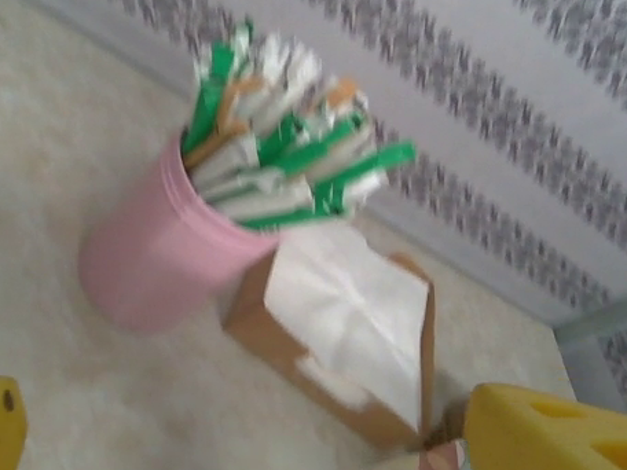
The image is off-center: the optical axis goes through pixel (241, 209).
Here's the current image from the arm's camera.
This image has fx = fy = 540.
1. Using camera axes x right, y down, z forward, what displacement in millimetres would take the gripper's fingertips to the pink tumbler?
(-53, -5, 268)
